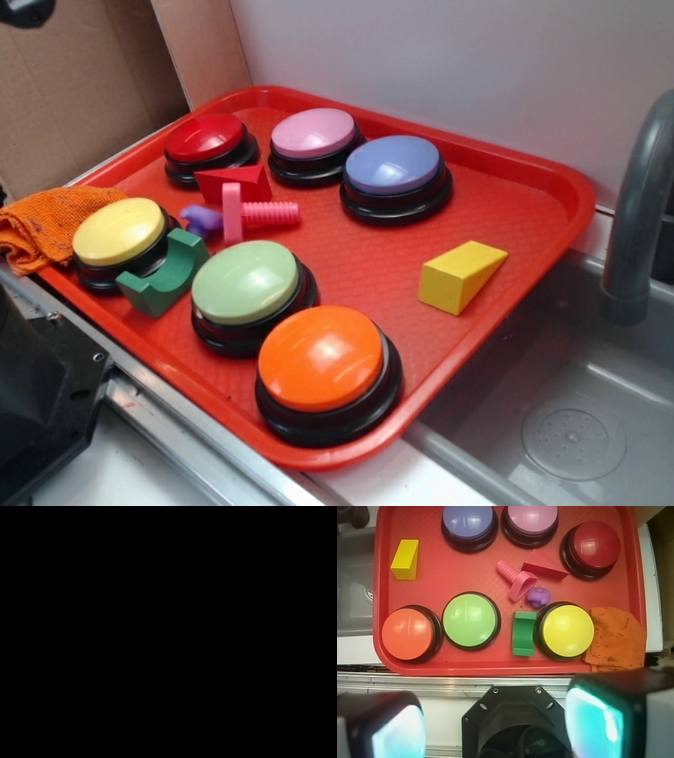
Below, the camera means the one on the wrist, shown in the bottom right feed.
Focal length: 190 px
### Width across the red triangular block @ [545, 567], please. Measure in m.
0.027 metres

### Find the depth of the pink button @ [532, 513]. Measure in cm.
26.2 centimetres

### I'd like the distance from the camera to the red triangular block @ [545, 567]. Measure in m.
0.263 metres

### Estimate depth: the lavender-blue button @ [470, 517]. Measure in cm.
26.1 centimetres

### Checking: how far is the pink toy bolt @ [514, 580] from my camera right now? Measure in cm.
26.1 centimetres

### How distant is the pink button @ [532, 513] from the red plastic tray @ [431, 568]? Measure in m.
0.168 metres

